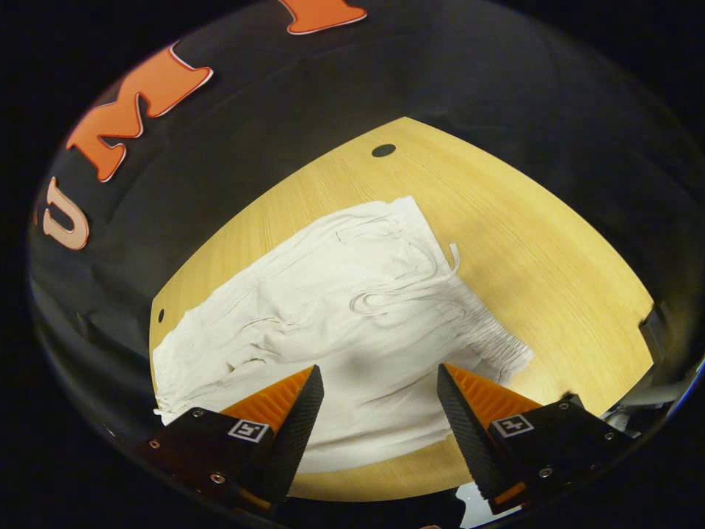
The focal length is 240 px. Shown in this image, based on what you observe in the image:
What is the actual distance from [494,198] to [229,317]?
0.47 meters

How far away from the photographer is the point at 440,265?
0.832ft

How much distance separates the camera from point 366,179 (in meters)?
0.40

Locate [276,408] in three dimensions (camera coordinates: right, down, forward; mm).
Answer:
(-39, 79, 90)

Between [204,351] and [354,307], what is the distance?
327 millimetres

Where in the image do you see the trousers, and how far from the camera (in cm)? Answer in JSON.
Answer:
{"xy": [342, 308], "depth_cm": 27.1}

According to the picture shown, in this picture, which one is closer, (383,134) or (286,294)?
(286,294)

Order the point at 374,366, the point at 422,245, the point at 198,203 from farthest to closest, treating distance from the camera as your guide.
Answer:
the point at 198,203 → the point at 422,245 → the point at 374,366

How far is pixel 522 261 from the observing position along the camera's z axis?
0.22m

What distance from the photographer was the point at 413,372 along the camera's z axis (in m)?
0.20

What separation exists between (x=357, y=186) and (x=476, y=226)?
22.1 cm

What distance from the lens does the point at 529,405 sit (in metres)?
0.07

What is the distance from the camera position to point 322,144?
0.47m

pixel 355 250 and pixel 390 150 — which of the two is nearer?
pixel 355 250

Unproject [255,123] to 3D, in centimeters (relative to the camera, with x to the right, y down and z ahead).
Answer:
(-19.3, -30.3, 34.3)

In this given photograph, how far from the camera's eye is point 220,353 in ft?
1.07

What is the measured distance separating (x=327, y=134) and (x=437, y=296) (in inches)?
17.67

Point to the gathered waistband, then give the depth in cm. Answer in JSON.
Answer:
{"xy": [496, 349], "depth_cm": 17.8}

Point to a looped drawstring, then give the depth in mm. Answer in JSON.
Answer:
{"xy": [408, 291], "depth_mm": 250}

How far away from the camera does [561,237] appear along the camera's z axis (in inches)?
8.08
